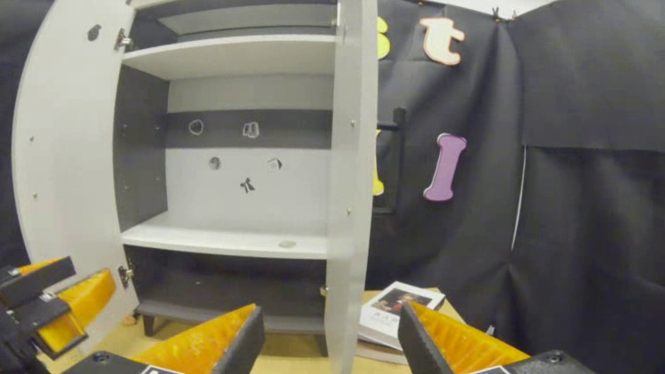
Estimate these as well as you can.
The spot at pixel (413, 218) and the cabinet at (232, 231) sit about 70 cm from each other.
The straight-line distance between the spot at pixel (289, 353) and the spot at pixel (504, 238) is 96 cm.
The estimated depth of the cabinet at (232, 231) from the camera is 60 cm.
The spot at pixel (316, 191) sits 74 cm from the camera.
In camera coordinates, the spot at pixel (413, 218) has a depth of 105 cm.
